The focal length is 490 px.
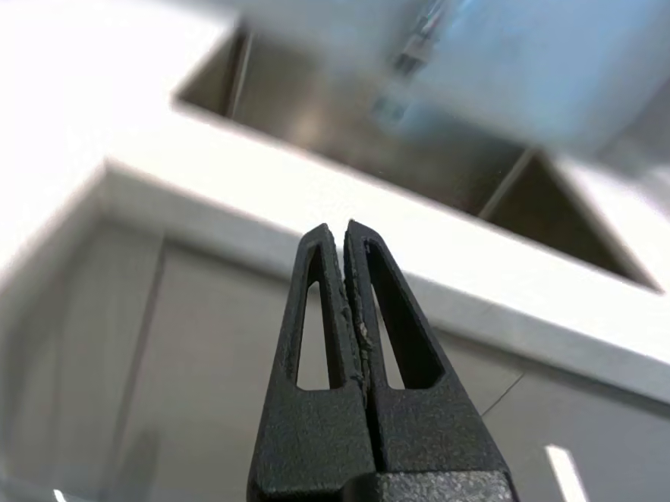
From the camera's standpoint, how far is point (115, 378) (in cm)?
45.4

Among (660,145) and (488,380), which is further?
(660,145)

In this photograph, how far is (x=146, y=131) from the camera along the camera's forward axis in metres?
0.371

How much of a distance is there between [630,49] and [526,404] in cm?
67.8

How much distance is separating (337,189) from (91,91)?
0.216m

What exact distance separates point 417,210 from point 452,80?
53.3 cm

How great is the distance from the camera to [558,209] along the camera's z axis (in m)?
0.690

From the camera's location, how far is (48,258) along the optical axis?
0.261 metres

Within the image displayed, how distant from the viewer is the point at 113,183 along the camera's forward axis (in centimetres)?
31.8

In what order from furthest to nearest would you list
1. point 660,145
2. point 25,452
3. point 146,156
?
point 660,145 → point 25,452 → point 146,156

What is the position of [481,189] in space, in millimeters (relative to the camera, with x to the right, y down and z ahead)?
(251, -107, 877)

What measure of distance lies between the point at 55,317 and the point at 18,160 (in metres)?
0.162

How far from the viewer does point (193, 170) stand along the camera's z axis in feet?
1.147

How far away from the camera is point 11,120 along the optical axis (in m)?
0.312

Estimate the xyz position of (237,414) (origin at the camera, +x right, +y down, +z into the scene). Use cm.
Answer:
(-9.9, 16.4, 48.5)

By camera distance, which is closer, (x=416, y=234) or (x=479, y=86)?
(x=416, y=234)

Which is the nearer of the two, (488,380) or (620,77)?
(488,380)

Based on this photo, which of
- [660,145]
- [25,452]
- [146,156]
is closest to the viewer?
[146,156]

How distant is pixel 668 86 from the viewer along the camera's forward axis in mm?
816

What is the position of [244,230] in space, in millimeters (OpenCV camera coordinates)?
(-64, -14, 339)

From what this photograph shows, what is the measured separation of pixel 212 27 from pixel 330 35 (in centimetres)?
23.0

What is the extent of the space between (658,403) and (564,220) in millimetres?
267

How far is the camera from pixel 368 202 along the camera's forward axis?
1.376 ft
